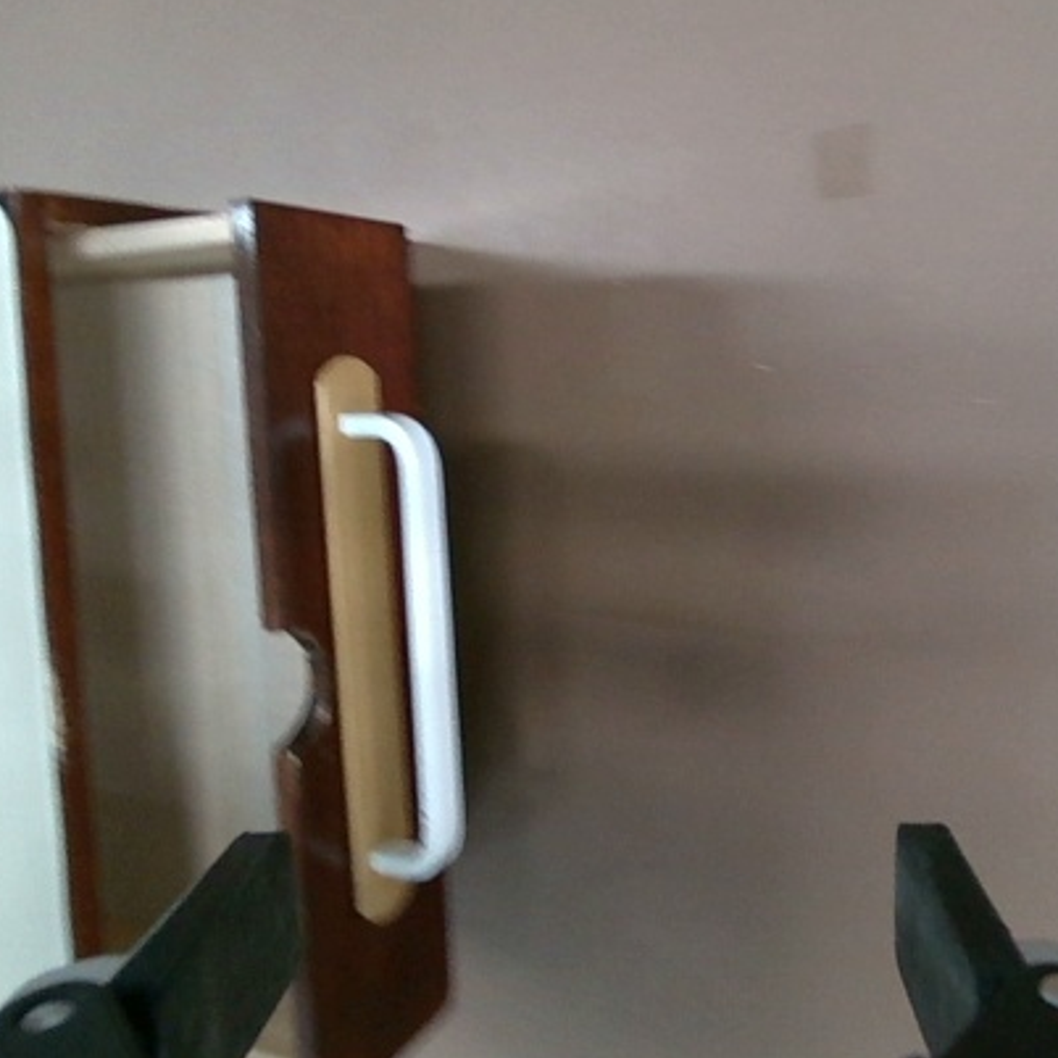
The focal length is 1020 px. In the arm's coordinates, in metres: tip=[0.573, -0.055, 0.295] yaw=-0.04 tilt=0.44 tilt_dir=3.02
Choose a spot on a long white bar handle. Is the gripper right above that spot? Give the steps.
Long white bar handle: pixel (422, 643)
Spot straight below the gripper: (924, 508)
Gap right in the picture: about -0.155 m
Gap up in the picture: about -0.038 m
Picture right, in the arm's axes = (cos(yaw), sin(yaw)) = (cos(-0.04), sin(-0.04)) = (0.999, -0.040)
Picture up, in the arm's axes = (-sin(yaw), cos(yaw)) = (0.040, 0.999)
Move = gap right * picture right + gap up * picture up = -0.155 * (0.999, -0.040) + (-0.038) * (0.040, 0.999) = (-0.156, -0.032) m
Target = tip + move = (0.573, -0.055) + (-0.156, -0.032) = (0.417, -0.087) m
Length of the move = sqrt((-0.156)^2 + (-0.032)^2) = 0.159 m
Lined up (within 0.02 m)? 0.159 >= 0.02, so no
